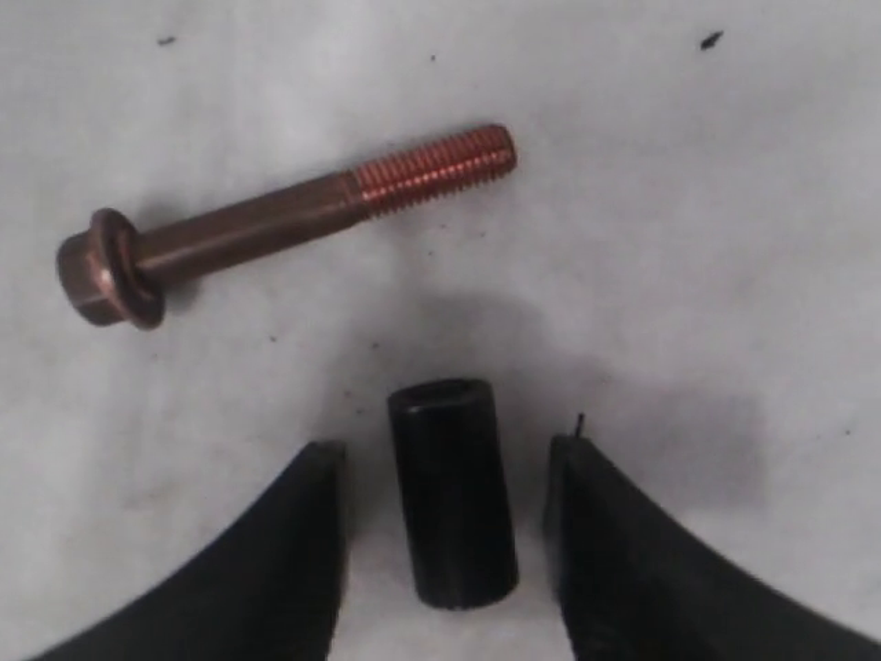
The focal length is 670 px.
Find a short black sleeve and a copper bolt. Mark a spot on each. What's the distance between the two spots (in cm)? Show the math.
Short black sleeve: pixel (454, 496), depth ~ 11.1 cm
Copper bolt: pixel (276, 227), depth ~ 11.4 cm
Difference in the image plane ~ 5.4 cm
Depth difference = 11.4 - 11.1 = 0.3 cm
Distance = sqrt(difference in the image plane**2 + depth difference**2) = sqrt(5.4**2 + 0.3**2) = 5.4 cm
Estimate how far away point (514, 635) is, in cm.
12.8
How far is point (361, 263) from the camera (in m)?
0.125
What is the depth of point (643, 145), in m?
0.125
